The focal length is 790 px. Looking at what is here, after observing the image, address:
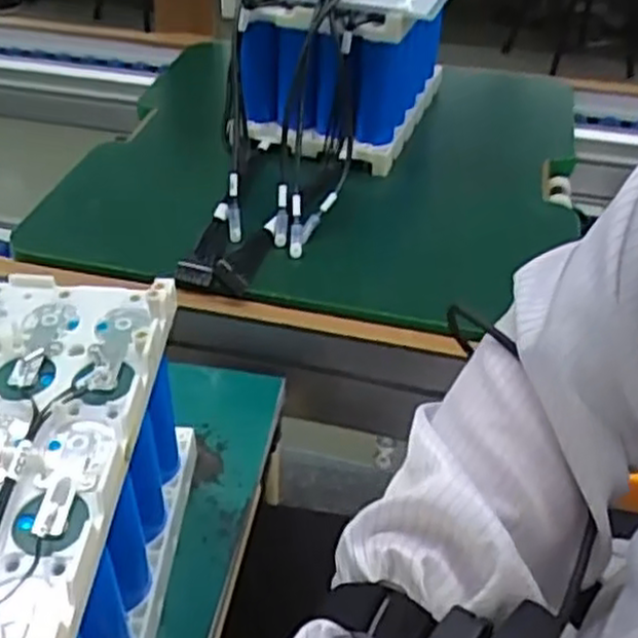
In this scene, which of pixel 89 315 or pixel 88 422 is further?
pixel 89 315

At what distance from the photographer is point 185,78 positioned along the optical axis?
1.005m

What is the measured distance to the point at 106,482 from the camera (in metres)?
0.358

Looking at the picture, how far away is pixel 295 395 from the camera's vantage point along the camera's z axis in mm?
686

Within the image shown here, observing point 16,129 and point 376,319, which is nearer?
point 376,319

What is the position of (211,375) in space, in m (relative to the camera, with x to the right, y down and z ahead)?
(-0.085, 0.044, 0.621)

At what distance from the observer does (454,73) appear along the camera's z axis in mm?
994

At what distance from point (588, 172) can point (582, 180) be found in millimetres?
12

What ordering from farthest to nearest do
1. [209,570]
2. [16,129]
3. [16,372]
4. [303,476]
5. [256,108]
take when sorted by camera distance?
[16,129] > [303,476] > [256,108] > [209,570] > [16,372]

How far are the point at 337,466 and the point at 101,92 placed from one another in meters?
0.586

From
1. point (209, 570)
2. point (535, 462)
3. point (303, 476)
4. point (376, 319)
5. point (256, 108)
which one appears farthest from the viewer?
point (303, 476)

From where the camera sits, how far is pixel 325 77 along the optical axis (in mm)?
740

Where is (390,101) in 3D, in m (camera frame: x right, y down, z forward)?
(0.078, -0.238, 0.851)

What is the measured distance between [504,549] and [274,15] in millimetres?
567

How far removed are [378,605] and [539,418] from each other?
0.112 meters

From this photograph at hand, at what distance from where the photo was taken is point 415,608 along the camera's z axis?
1.087 ft

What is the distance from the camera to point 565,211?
78.4 cm

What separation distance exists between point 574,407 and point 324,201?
0.400 m

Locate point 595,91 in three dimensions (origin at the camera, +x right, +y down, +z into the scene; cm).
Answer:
(36.6, -30.1, 104.3)

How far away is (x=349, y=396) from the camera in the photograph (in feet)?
2.200

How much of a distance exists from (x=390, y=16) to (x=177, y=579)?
513 mm

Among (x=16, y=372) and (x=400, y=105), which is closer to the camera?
(x=16, y=372)

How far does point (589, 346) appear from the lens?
0.348m
